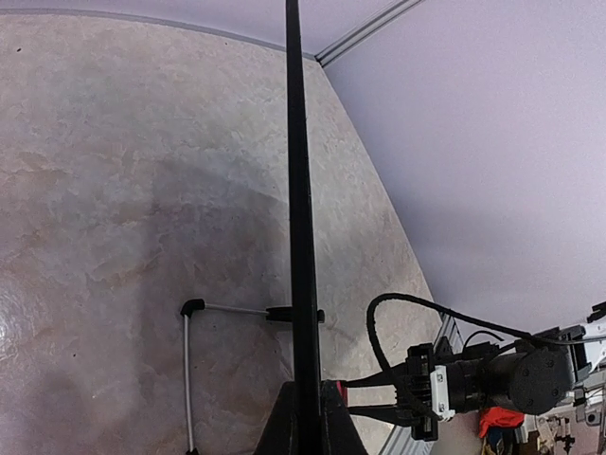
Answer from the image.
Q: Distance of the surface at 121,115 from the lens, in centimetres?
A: 30.6 centimetres
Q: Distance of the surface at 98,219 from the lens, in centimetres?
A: 25.7 centimetres
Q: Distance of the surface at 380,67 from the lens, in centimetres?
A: 74.3 centimetres
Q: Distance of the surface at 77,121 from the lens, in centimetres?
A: 26.3 centimetres
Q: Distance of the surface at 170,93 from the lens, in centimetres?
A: 36.8 centimetres
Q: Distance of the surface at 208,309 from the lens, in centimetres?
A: 31.3 centimetres
